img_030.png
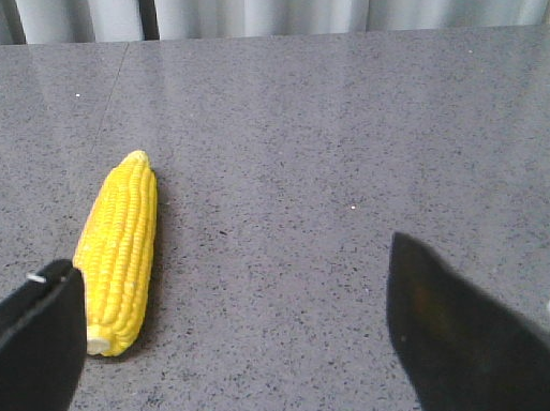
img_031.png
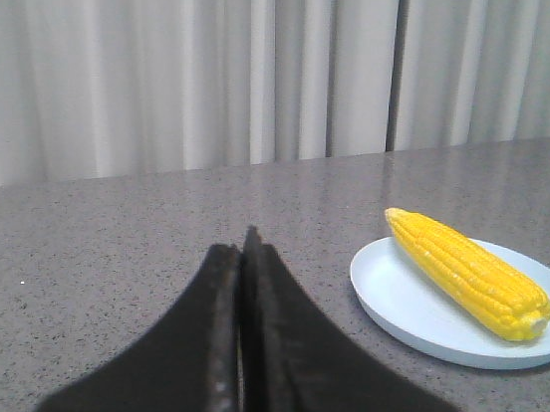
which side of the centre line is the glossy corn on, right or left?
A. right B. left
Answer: A
